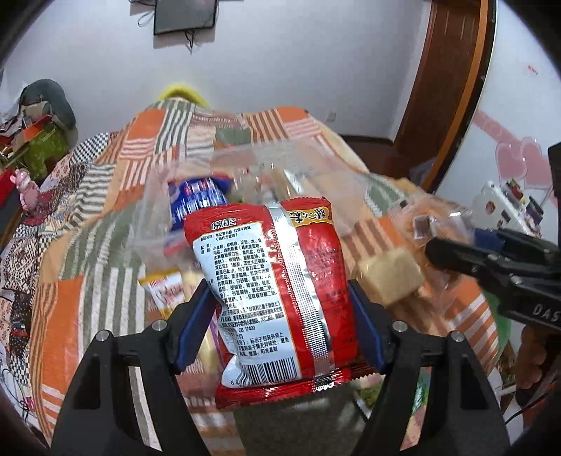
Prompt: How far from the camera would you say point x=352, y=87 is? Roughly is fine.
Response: 1.53 meters, roughly.

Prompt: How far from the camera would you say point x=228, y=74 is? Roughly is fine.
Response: 1.19 meters, roughly.

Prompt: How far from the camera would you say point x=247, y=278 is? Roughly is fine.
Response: 0.09 meters, roughly.

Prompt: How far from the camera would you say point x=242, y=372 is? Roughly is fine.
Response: 0.08 meters, roughly.

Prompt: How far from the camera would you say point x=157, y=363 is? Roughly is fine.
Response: 0.05 meters, roughly.

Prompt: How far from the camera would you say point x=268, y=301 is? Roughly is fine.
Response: 0.09 meters, roughly.

